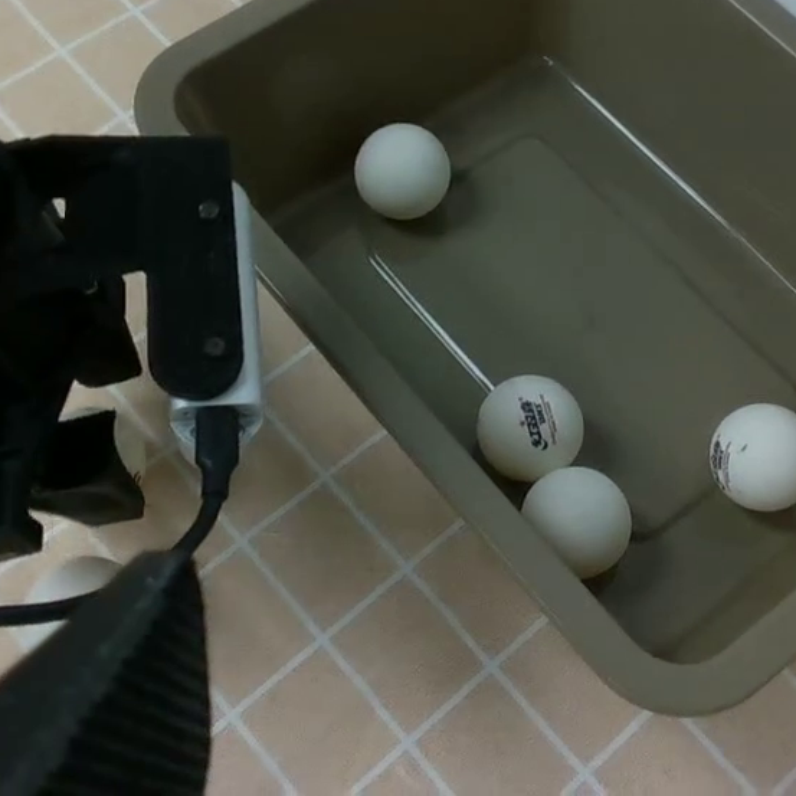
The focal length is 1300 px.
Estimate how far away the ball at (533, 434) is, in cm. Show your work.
Physical size ≈ 3.6 cm
Edges: (505, 382), (552, 469)
Size in pixels = √((552 - 505)² + (469 - 382)²) = 99 px
Distance from the camera = focal length × physical size / size in pixels = 1300 × 3.6 / 99 = 47.3 cm
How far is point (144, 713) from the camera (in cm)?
9.7
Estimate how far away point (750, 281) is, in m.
0.55
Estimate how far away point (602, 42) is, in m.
0.57
